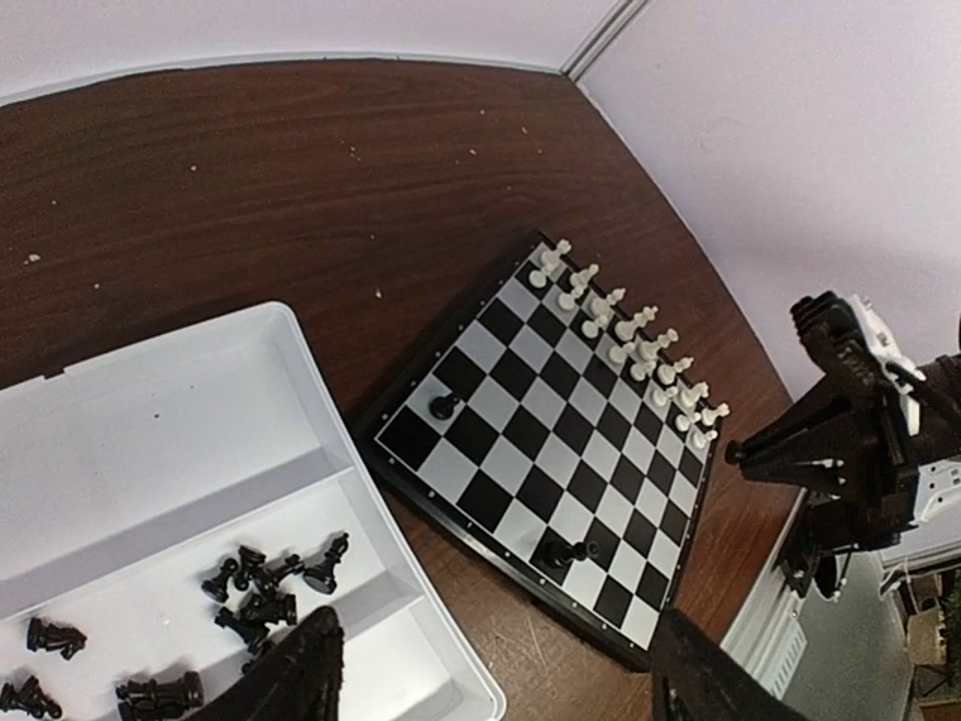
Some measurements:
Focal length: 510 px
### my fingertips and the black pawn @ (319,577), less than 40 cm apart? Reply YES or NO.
YES

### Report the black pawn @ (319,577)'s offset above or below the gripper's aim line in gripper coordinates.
Shift 11.2 cm down.

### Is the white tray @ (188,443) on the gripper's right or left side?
Pretty sure it's left.

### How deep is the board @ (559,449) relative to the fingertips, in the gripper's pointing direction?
24.9 cm or so.

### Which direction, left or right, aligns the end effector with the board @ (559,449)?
From what I can see, right.

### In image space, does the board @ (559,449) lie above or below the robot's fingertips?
The board @ (559,449) appears above the robot's fingertips in the 2D image.

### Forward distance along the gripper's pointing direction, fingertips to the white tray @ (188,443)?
Roughly 14.5 cm ahead of the tips.

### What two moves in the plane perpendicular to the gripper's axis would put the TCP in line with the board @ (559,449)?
Shift 4.5 cm right and 11.5 cm down.

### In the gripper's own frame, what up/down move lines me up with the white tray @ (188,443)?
Move 5.1 cm down.

